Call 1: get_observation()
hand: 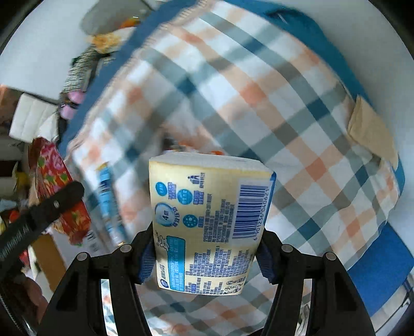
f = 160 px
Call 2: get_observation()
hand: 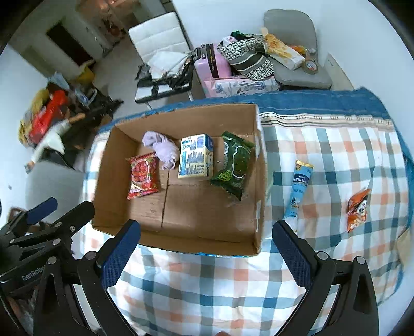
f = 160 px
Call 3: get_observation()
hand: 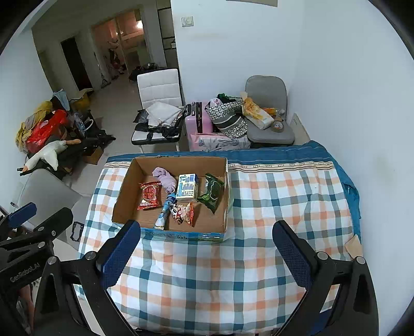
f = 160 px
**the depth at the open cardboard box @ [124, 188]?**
48.3 cm

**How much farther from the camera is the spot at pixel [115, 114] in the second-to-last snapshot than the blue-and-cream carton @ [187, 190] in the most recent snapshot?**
111.0 cm

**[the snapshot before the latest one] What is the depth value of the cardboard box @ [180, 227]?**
33.0 cm

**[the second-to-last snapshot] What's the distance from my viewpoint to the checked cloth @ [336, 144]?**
28.6 cm

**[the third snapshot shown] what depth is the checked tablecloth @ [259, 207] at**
52.0 cm

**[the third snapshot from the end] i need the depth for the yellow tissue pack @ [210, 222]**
7.6 cm

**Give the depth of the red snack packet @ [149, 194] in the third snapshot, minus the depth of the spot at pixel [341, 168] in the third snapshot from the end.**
36.2 cm

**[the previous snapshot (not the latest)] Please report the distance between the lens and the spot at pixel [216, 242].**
28.6 cm

